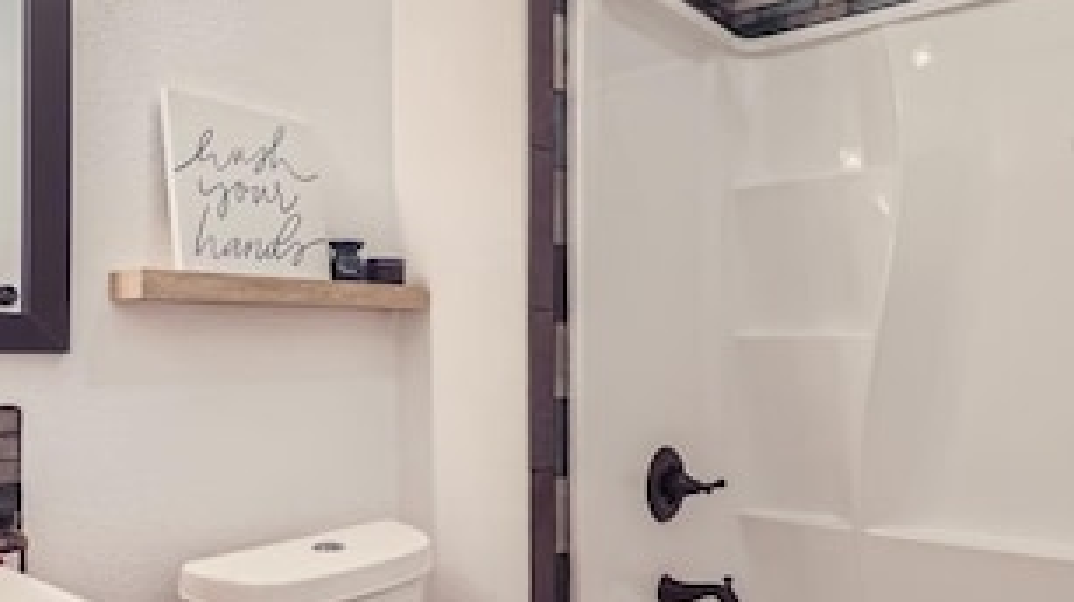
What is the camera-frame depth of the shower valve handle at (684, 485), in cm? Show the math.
Edge pixels: (654, 521), (723, 478)
Physical span across the line of sight ~ 19.4 cm
Span in the image = sqrt((723 - 654)**2 + (521 - 478)**2) = 81 px
Focal length ~ 880 px
Depth = focal length * physical span / span in the image = 880 * 19.4 / 81 = 210.8 cm
